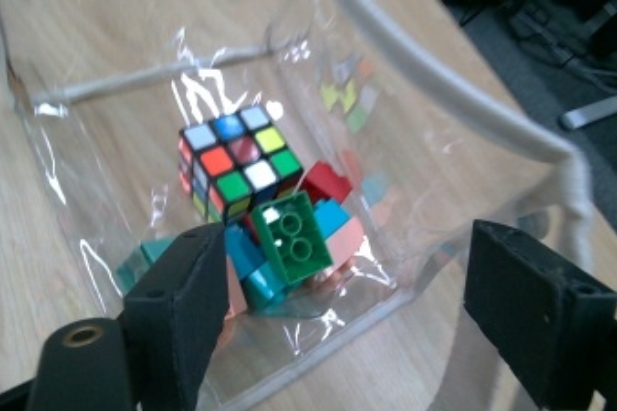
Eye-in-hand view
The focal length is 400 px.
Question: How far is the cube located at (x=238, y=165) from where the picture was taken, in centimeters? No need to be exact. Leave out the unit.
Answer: 23

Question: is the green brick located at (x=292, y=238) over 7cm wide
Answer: No

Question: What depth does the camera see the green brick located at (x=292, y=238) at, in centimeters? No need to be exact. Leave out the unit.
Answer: 24

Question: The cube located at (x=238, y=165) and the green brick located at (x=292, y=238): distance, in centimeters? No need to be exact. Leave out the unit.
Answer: 5

